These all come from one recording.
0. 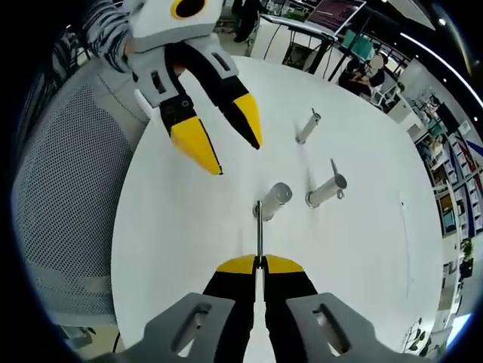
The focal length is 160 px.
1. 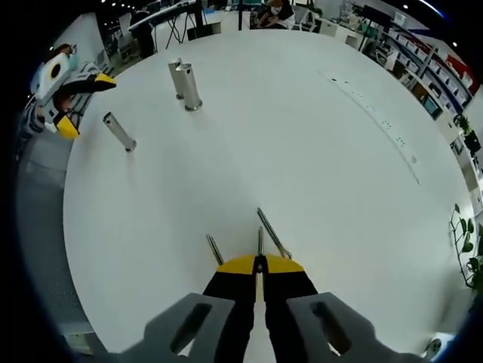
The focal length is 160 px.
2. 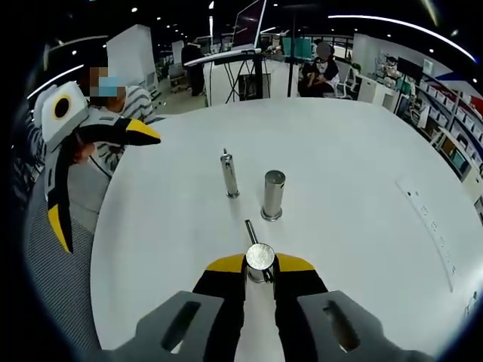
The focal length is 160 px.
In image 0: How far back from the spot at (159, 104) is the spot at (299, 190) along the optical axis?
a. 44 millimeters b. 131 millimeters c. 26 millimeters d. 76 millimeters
b.

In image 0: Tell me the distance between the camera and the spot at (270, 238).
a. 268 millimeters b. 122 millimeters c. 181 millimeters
c.

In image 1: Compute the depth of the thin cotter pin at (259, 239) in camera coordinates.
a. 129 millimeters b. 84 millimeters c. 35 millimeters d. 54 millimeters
a.

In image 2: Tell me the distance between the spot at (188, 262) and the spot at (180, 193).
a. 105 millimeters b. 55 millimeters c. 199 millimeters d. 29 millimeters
a.

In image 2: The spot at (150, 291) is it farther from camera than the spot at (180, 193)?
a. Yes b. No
b.

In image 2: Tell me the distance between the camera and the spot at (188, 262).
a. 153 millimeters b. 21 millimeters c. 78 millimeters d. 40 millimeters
a.

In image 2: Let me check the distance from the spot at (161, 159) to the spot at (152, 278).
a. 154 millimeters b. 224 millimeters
b.

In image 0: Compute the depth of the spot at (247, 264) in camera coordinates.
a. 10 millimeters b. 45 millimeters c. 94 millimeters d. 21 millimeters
c.

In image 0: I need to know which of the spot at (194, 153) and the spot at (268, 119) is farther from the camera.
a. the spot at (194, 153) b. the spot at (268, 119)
b.

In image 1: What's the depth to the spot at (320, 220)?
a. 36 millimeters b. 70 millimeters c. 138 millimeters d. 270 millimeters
c.

